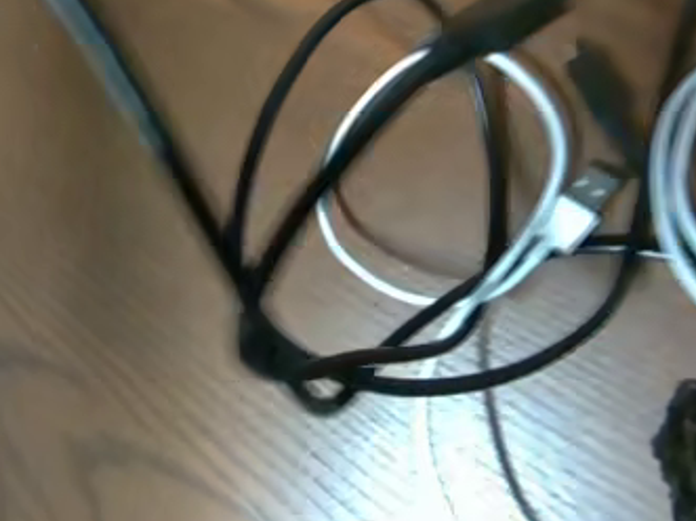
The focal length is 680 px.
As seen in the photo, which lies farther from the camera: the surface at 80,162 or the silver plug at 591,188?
The surface at 80,162.
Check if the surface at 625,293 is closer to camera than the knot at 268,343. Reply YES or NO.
YES.
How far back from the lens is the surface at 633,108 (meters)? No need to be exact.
0.20 meters.
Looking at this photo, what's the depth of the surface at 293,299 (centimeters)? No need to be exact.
26 centimeters.
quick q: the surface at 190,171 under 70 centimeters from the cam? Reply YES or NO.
YES.
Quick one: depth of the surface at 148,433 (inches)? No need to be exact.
12 inches.
